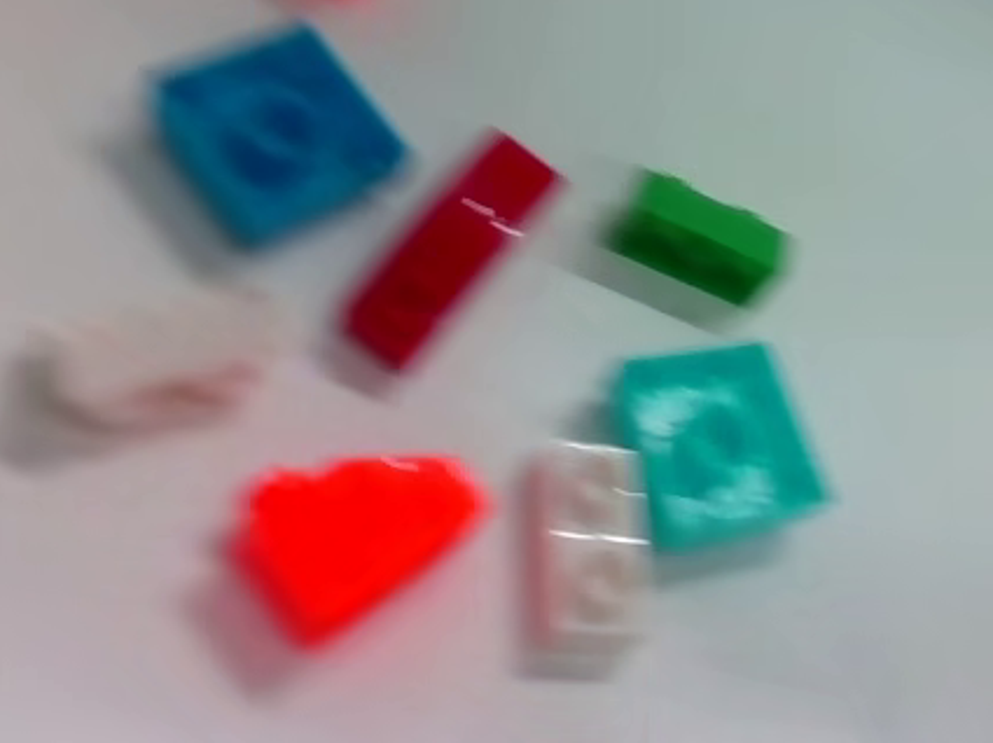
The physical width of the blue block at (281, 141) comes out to 3.3 centimeters.
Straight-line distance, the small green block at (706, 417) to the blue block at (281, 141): 8.7 centimeters.
